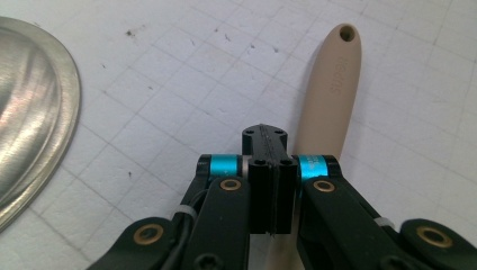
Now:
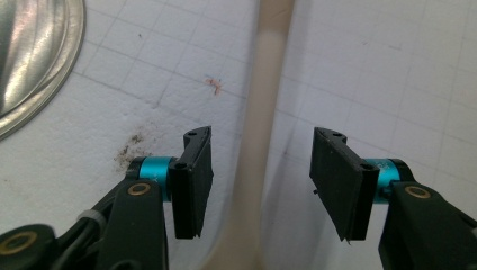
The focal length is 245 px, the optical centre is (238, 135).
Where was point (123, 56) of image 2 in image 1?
[100, 200]
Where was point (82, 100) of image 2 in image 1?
[24, 256]
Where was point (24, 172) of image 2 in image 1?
out of view
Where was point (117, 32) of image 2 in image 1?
[104, 162]
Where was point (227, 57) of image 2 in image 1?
hidden
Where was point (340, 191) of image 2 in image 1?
on the gripper
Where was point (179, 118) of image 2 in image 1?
out of view
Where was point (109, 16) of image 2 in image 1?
[101, 139]
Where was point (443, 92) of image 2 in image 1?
out of view
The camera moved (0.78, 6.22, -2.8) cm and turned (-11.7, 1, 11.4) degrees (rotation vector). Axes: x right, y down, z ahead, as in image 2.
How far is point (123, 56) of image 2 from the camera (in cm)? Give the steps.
Match in image 1: (100, 200)
Lens distortion: small
Without the rotation = (100, 200) rotated by (11.7, -1, -11.4) degrees = (111, 174)
Parallax in y = 174 - 56 = 118 px
Pixels from centre = 174 - 135 = 39 px
Depth = (focal length * move down - pixels from centre * move ahead) / parallax = (245 * 6.22 - 39 * (-2.8)) / 118 = (1523.9 - (-109.2)) / 118 = 1633.1 / 118 = 13.8 cm
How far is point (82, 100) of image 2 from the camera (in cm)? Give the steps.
Match in image 1: (24, 256)
Lens distortion: small
Without the rotation = (24, 256) rotated by (11.7, -1, -11.4) degrees = (57, 236)
Parallax in y = 236 - 100 = 136 px
Pixels from centre = 236 - 135 = 101 px
Depth = (focal length * move down - pixels from centre * move ahead) / parallax = (245 * 6.22 - 101 * (-2.8)) / 136 = (1523.9 - (-282.8)) / 136 = 1806.7 / 136 = 13.3 cm
